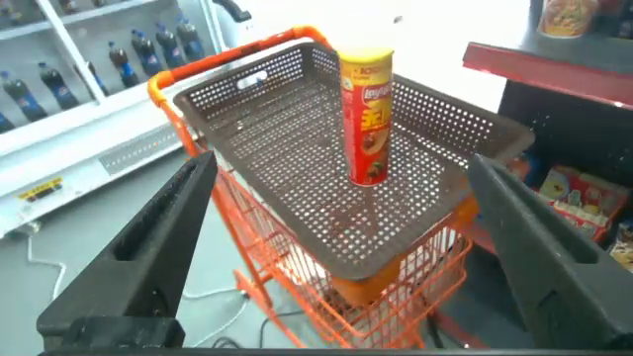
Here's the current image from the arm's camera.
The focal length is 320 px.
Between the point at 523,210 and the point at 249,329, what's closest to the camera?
the point at 523,210

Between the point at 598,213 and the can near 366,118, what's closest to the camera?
the can near 366,118

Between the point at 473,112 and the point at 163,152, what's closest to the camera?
the point at 473,112

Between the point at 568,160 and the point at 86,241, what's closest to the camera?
the point at 568,160

